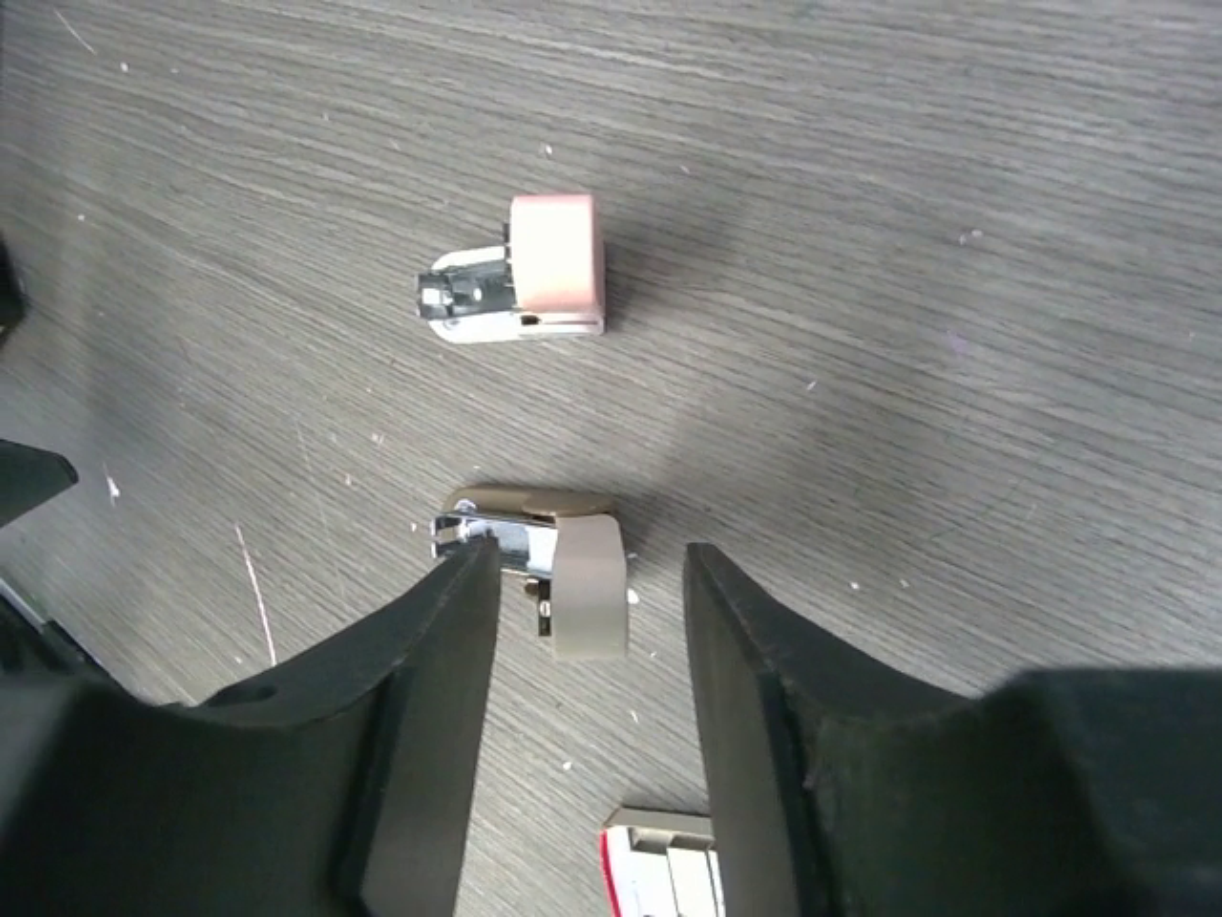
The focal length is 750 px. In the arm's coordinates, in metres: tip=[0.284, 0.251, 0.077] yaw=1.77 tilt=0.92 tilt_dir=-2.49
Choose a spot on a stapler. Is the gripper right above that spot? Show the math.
Stapler: at (562, 543)
Where the gripper would land: (603, 552)
Error right in the picture: about -0.013 m
Error up in the picture: about 0.000 m
Picture right, in the arm's axes = (cos(yaw), sin(yaw)) = (cos(1.77), sin(1.77)) = (-0.198, 0.980)
Picture up, in the arm's axes = (-sin(yaw), cos(yaw)) = (-0.980, -0.198)
Move = error right * picture right + error up * picture up = -0.013 * (-0.198, 0.980) + 0.000 * (-0.980, -0.198) = (0.003, -0.013) m
Goal = tip + move = (0.284, 0.251) + (0.003, -0.013) = (0.287, 0.238) m
Length of the move = sqrt(0.003^2 + (-0.013)^2) = 0.013 m
Lined up (within 0.02 m)? 0.013 < 0.02, so yes
